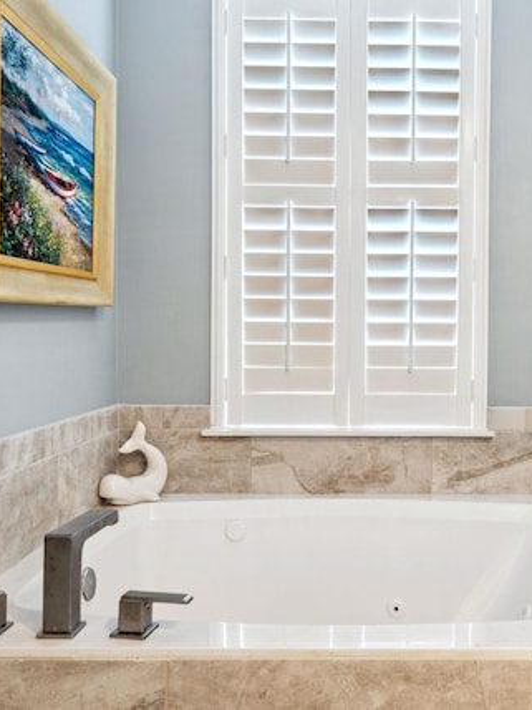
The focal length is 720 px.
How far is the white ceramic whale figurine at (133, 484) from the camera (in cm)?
236.7
